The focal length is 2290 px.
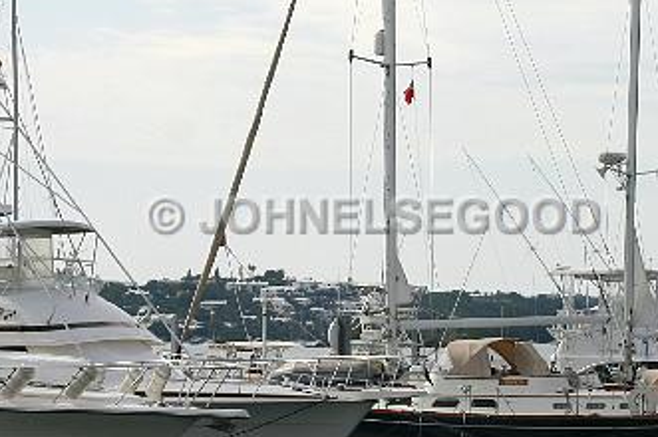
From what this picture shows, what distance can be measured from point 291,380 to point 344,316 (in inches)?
229

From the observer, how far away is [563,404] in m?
49.8

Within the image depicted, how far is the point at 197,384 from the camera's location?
4352 centimetres

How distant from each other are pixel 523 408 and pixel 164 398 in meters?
10.0

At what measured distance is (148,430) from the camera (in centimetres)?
3903

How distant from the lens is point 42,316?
47.0m

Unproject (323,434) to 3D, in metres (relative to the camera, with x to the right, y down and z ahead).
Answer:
(-0.11, 4.13, 43.94)

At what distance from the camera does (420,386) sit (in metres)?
50.8

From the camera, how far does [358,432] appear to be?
5008 cm

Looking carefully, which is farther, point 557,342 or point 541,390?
point 557,342

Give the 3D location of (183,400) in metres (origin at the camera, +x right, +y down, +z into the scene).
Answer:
(-2.63, 3.30, 41.65)

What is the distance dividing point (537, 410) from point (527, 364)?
168cm

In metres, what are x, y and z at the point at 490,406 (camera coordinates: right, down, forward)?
(3.52, 4.11, 50.03)

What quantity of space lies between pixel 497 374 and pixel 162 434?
13.2m

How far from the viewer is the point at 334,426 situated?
43.9 m

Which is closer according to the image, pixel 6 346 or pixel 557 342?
pixel 6 346

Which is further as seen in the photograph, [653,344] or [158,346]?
[653,344]

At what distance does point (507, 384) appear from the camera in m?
50.1

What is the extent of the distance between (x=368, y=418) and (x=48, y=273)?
7634mm

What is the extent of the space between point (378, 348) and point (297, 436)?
9000mm

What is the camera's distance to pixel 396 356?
51317 mm
